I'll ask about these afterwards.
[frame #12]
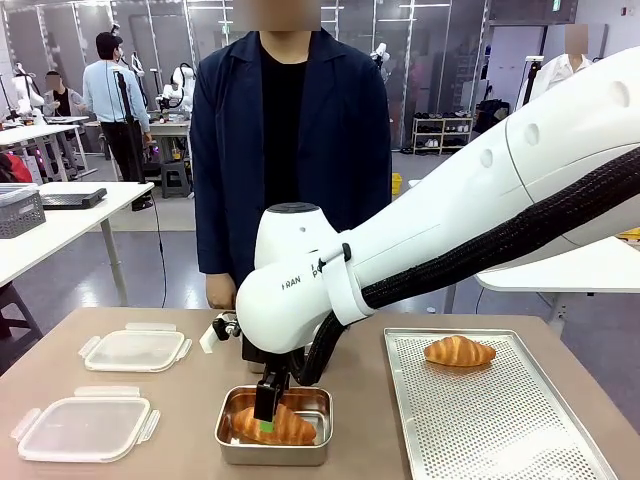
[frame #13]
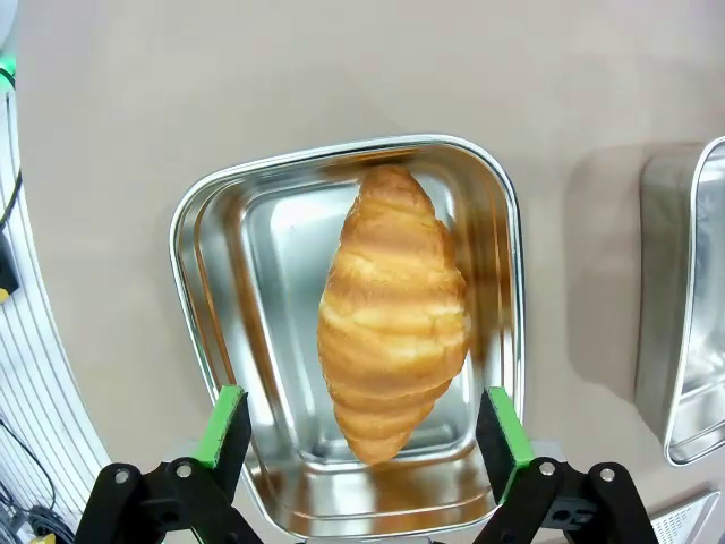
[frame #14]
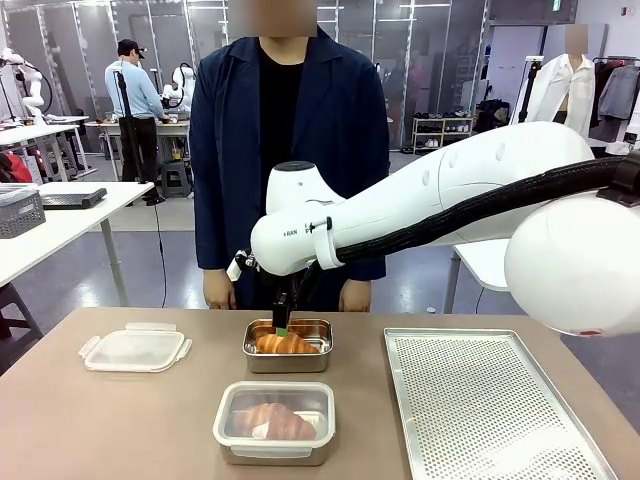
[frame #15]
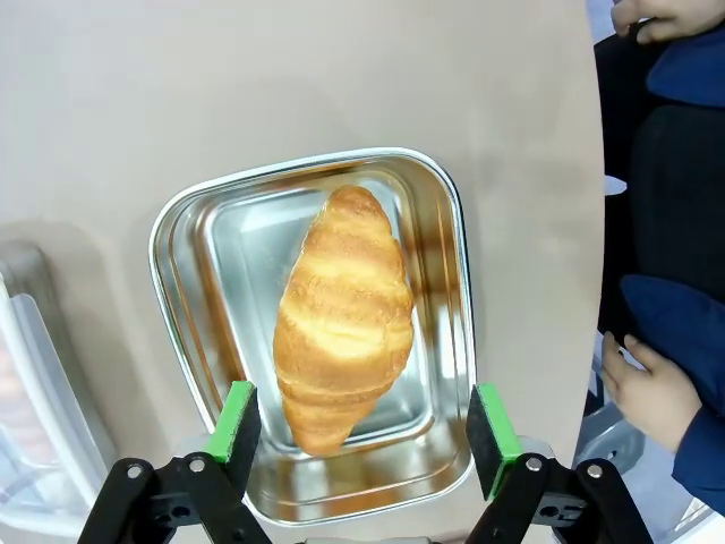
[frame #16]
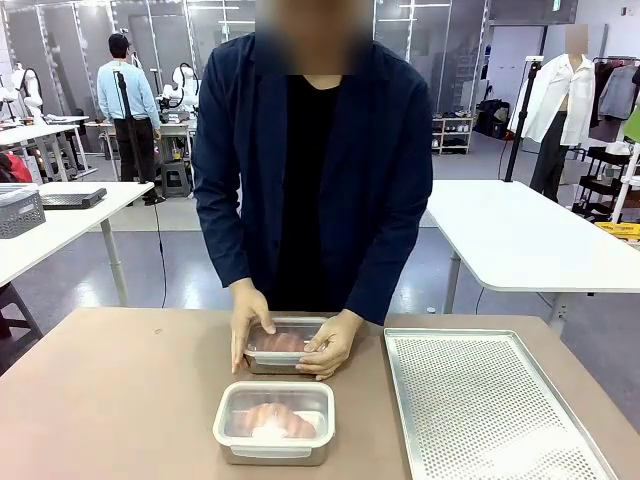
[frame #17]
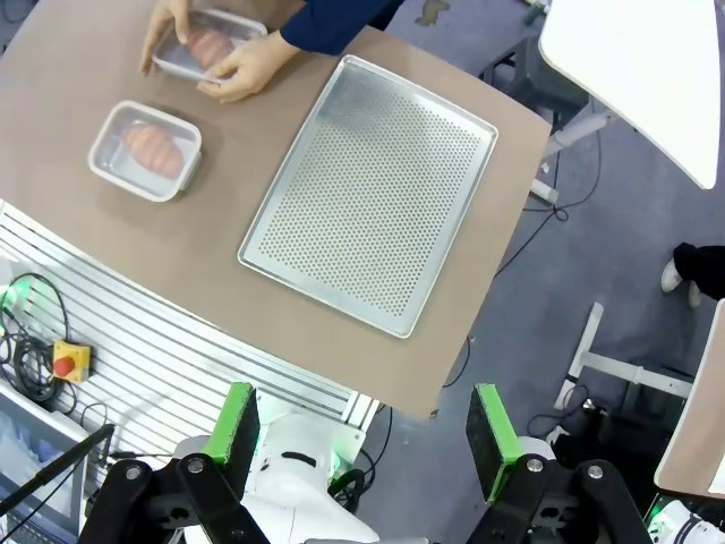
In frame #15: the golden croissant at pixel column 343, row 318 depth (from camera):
6.9 inches.
